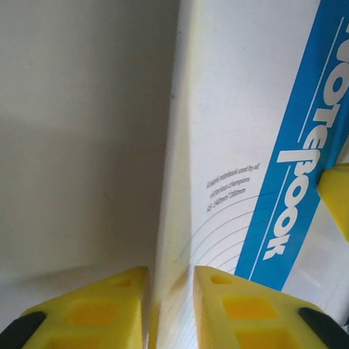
Between the spot at [228, 101] and the white cover at [246, 123], the distance is 1.4 cm.
The white cover at [246, 123] appears at a camera distance of 10.3 cm.
The spot at [263, 74] appears at a camera distance of 9.7 cm.
The distance between the lens and the spot at [155, 330] is 8.9 cm.
